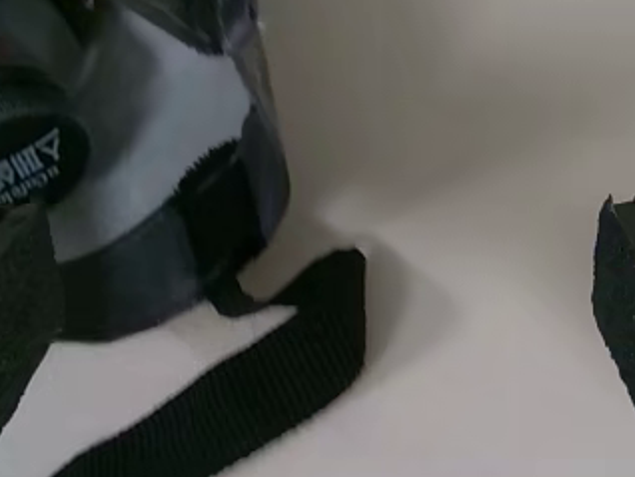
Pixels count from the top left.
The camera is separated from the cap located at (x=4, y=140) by 19.3 centimetres.
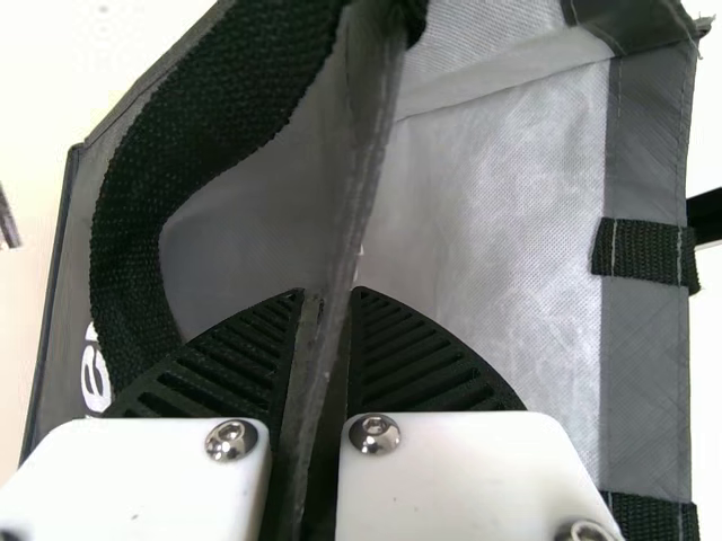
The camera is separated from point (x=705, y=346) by 34.1 centimetres.
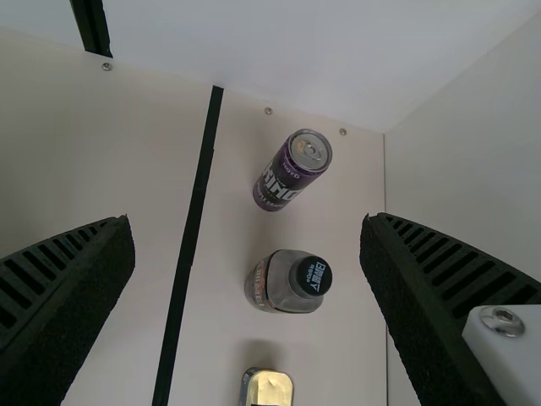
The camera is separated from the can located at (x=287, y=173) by 38.7 centimetres.
